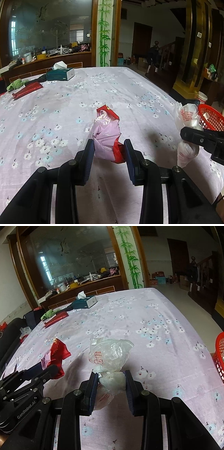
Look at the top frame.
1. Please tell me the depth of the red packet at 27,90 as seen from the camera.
0.388 m
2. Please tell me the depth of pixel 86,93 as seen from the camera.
0.393 m
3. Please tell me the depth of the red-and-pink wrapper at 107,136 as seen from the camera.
0.116 m
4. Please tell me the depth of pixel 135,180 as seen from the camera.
0.065 m
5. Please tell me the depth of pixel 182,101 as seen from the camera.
1.772 m
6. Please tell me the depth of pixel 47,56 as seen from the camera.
0.854 m
